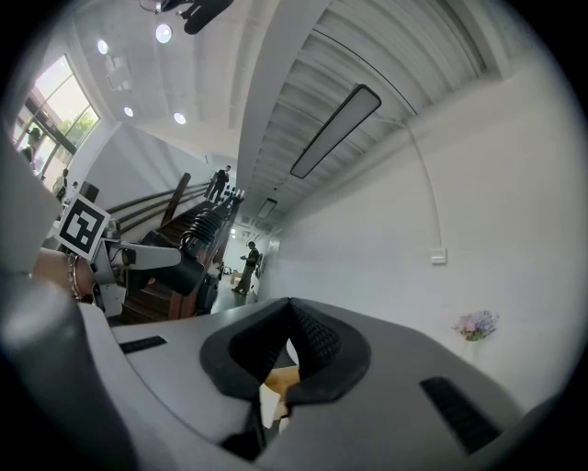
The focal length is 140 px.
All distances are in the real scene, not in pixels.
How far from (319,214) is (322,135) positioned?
1.188 metres

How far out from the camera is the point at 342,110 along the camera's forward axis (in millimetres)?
788

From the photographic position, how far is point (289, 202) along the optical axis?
3.195 meters

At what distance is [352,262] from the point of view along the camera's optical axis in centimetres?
121.3

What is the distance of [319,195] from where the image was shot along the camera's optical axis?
227.2 centimetres

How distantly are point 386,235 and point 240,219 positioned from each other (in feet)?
16.119

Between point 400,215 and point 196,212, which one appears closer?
point 400,215

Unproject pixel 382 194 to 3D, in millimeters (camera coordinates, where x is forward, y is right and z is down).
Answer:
(1093, 792, -327)

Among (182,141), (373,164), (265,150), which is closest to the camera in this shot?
(373,164)

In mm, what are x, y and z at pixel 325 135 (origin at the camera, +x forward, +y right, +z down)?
(1040, 273, -824)

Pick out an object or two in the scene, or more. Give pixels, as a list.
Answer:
- drawer (280, 380)

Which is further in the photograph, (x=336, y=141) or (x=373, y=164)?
(x=373, y=164)

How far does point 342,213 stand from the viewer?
157.3 centimetres

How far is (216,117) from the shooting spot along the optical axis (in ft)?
10.843

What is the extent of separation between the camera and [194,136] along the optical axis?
4.054 m

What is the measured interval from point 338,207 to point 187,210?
155.59 inches

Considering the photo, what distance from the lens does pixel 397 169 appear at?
986mm

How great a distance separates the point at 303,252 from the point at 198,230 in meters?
1.989
